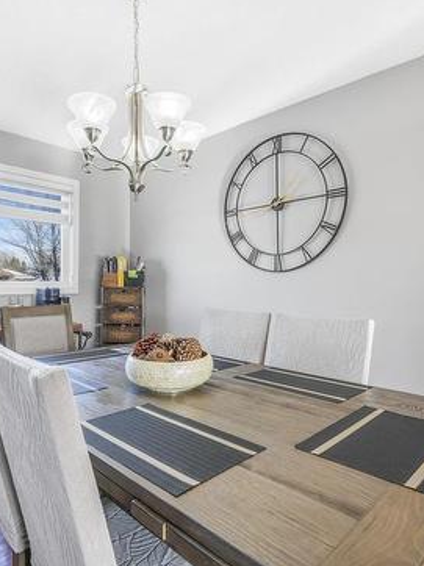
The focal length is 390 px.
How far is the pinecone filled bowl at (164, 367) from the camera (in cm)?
139.6
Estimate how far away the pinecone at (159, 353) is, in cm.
140.7
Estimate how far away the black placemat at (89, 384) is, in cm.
147.9
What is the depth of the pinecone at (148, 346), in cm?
150.5
